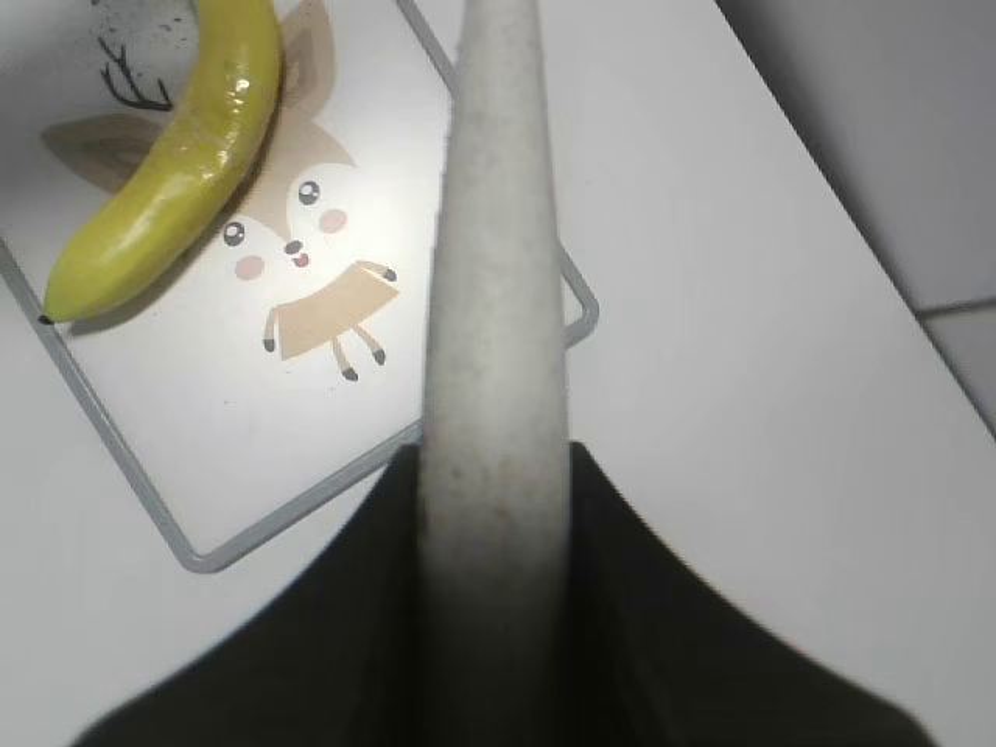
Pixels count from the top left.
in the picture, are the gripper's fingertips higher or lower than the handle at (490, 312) The gripper's fingertips are lower in the picture.
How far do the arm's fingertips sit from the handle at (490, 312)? Right now, the handle at (490, 312) is 42mm from the gripper tips.
